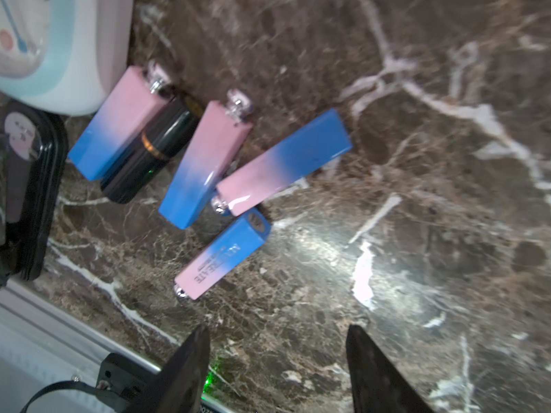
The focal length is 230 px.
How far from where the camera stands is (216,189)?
0.128 m

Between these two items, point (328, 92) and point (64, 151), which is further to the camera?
point (64, 151)

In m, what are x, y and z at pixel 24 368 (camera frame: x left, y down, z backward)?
(0.293, 0.178, -0.274)

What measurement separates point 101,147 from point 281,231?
0.368 feet

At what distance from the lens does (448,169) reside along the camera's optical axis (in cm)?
11.5

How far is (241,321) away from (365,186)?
131mm

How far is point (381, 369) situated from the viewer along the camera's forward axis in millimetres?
69

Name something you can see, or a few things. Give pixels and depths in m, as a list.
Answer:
- black lipstick tube [153, 150]: 0.124 m

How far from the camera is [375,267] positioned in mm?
141

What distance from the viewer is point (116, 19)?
4.35 inches

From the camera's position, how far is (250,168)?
116mm

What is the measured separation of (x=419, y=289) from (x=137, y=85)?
0.618 ft

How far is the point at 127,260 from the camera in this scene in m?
0.184

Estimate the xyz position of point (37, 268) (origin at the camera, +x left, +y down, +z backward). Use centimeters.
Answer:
(21.0, 5.2, -20.7)

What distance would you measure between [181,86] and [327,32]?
0.263ft

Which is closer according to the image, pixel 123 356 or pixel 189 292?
pixel 189 292

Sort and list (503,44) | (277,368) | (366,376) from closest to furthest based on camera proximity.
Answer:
(366,376) → (503,44) → (277,368)

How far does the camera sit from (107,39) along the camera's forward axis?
4.33 inches
